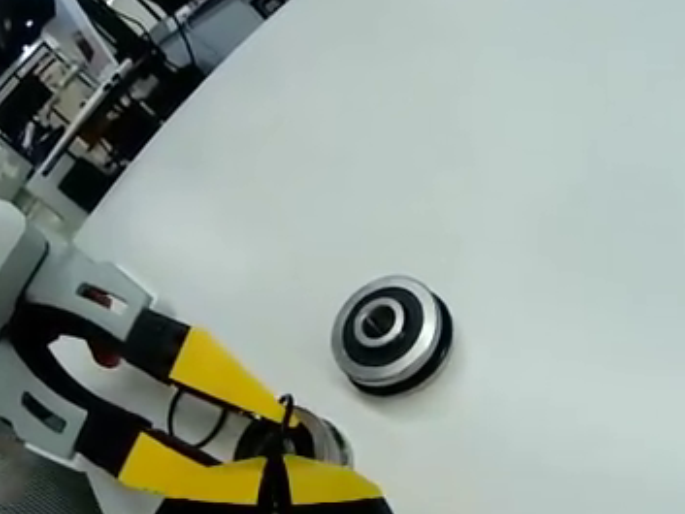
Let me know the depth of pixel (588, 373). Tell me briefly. The depth is 4.4 in.
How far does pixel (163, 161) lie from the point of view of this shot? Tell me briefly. The camera is 18.2 in from pixel (163, 161).
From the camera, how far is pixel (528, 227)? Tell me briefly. Close to 6.1 in.
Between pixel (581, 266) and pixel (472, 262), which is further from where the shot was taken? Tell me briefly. Looks like pixel (472, 262).
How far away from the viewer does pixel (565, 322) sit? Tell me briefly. Roughly 4.9 in from the viewpoint.
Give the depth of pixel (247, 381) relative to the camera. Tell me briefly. Roughly 5.2 in.
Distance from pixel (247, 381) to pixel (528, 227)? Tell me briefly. approx 4.8 in
